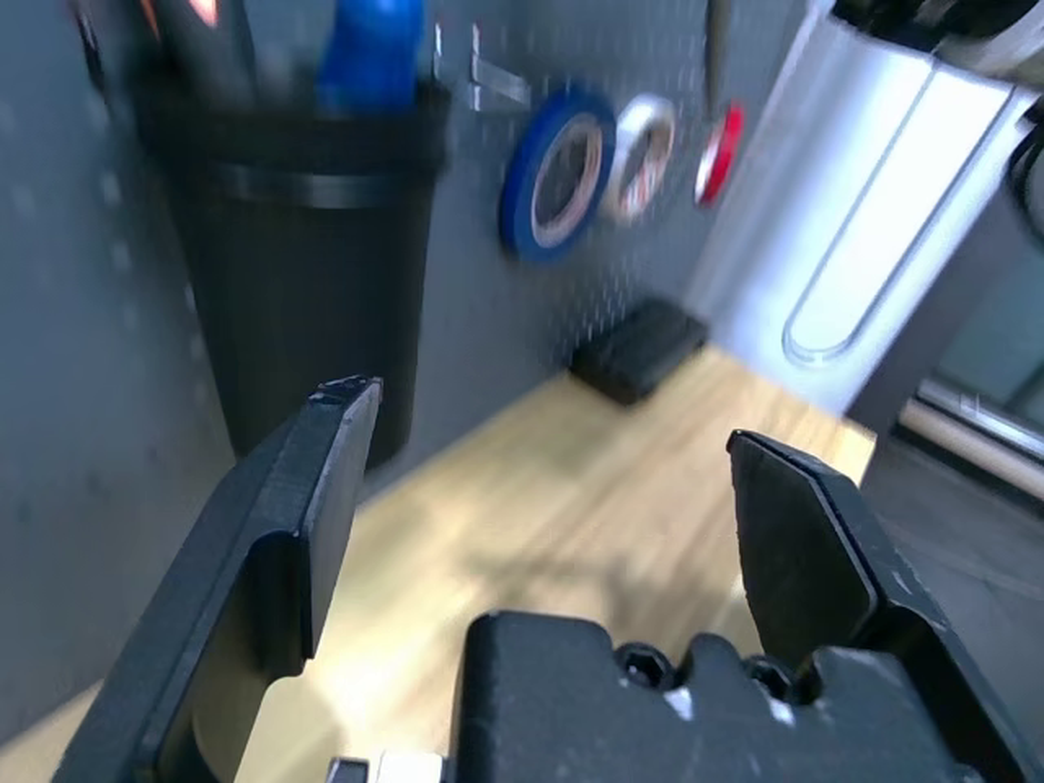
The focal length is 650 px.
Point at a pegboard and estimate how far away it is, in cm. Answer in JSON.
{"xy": [115, 444], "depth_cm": 24.6}
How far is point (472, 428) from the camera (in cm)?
49.1
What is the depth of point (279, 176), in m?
0.159
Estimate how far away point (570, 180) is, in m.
0.441
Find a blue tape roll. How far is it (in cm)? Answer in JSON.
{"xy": [578, 115], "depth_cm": 39.8}
